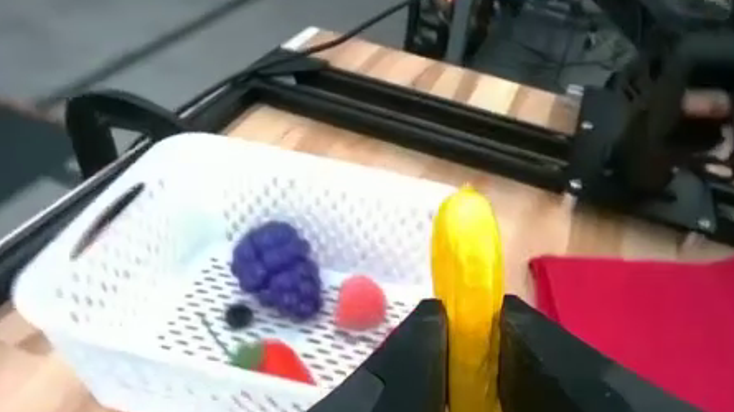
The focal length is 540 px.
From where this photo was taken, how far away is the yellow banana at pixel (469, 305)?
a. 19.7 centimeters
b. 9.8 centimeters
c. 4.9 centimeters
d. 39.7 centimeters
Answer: b.
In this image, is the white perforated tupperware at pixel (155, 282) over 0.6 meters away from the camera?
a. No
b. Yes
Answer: a.
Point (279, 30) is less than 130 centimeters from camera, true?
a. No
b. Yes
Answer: a.
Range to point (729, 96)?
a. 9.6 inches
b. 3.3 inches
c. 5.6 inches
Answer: a.
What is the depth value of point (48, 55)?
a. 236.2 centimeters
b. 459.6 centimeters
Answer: a.
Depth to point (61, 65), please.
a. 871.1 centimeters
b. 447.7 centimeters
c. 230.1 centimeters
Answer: c.
